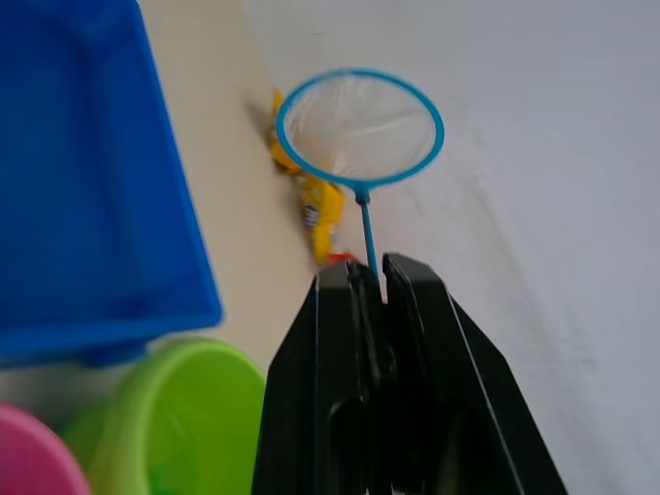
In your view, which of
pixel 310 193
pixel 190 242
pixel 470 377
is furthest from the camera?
pixel 310 193

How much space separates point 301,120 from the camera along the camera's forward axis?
17.6 centimetres

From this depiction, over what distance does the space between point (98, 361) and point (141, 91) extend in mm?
207

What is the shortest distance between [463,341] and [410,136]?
0.130 m

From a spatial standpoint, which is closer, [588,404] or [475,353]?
[475,353]

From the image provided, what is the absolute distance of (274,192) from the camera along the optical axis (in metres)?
0.568

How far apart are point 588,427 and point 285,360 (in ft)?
2.491

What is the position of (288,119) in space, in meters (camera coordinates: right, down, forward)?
(-0.019, -0.055, 0.176)

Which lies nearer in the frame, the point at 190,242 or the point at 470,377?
the point at 470,377

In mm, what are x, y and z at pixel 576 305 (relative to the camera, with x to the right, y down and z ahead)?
(396, 99, 643)

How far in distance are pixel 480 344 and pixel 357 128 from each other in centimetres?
12.9

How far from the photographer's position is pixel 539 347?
0.661 metres

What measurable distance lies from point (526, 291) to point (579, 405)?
7.78 inches

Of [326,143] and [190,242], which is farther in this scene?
[190,242]

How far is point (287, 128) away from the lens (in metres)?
0.176

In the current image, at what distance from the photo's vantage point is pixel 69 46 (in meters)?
0.326

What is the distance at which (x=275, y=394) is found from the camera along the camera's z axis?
59 mm

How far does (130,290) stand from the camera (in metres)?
0.281

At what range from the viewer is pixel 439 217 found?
71.7 cm

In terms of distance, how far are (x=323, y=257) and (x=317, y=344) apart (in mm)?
555

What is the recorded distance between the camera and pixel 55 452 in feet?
0.486

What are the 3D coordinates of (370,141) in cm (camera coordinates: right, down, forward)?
(1.7, -4.4, 17.3)

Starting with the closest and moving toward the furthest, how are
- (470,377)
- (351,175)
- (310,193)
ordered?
(470,377), (351,175), (310,193)
